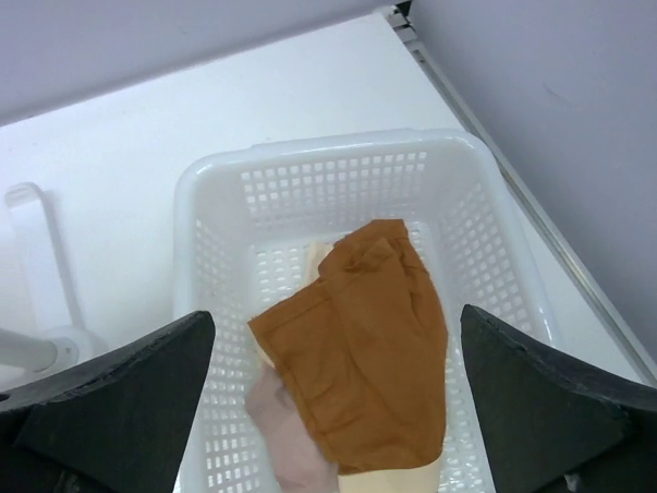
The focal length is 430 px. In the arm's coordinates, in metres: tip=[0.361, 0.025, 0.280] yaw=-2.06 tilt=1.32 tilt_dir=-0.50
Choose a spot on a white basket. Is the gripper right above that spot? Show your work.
White basket: at (251, 211)
Where the gripper would land: (336, 406)
Gap right in the image ≈ -0.079 m
Gap up in the image ≈ 0.167 m
Image right, in the arm's axes = (cos(yaw), sin(yaw)) = (cos(-2.06), sin(-2.06)) = (-0.470, -0.883)
Image up, in the arm's axes = (-sin(yaw), cos(yaw)) = (0.883, -0.470)
Move = gap right × image right + gap up × image up = -0.079 × (-0.470, -0.883) + 0.167 × (0.883, -0.470) = (0.185, -0.009) m
Target = tip + move = (0.361, 0.025) + (0.185, -0.009) = (0.546, 0.016) m
Length of the move = √(0.185² + (-0.009)²) = 0.185 m
Lined up (within 0.02 m)? 0.185 ≥ 0.02, so no
